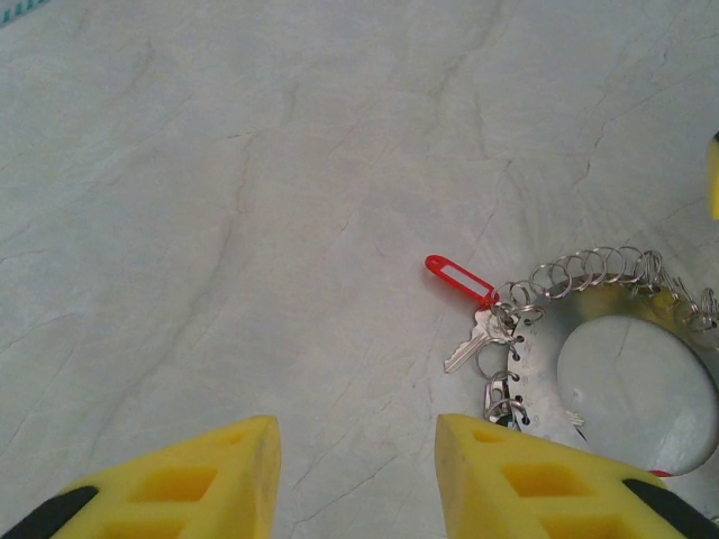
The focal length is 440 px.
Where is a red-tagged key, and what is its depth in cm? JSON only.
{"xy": [451, 272], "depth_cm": 26.5}
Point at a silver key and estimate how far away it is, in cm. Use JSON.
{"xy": [485, 331], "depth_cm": 25.6}
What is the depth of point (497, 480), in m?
0.064
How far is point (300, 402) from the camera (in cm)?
24.3
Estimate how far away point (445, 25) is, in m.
0.373
